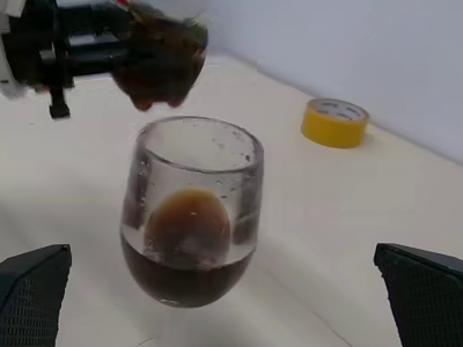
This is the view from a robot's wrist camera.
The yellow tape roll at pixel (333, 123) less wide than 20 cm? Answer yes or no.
Yes

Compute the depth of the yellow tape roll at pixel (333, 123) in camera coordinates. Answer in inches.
23.3 in

